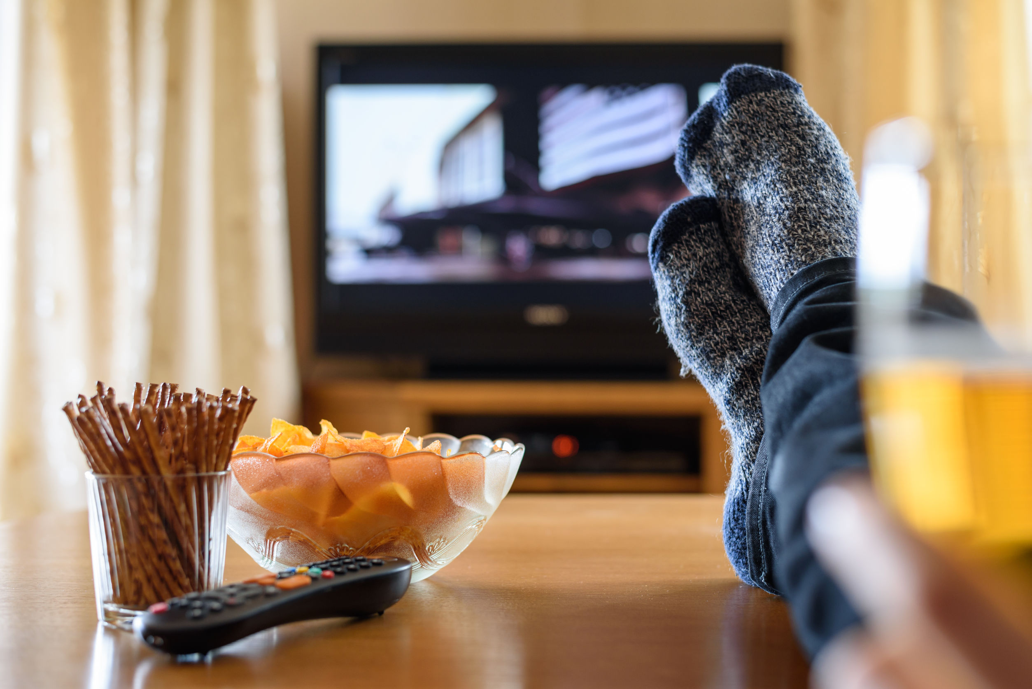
[request] Tell me which of the bundle of pretzel sticks and the tv stand sits nearer to the lens.
[reply] the bundle of pretzel sticks
[request] what depth is the fluted glass bowl seen at 371,503 at
[reply] ~0.891 m
[request] What distance separates the remote control from the camera?
[reply] ~0.782 m
[request] Next: the spot at 570,348 or the spot at 102,504, which is closer to the camera?
[reply] the spot at 102,504
[request] What depth would a depth sensor at the camera report for the spot at 426,525?
[reply] ~0.907 m
[request] How far back from the lens is the spot at 192,575?
[reply] ~0.823 m
[request] What's the as-the-crow-flies distance from the remote control seen at 273,602 to the fluted glass bowl seen at 371,503?
[reply] ~0.125 m
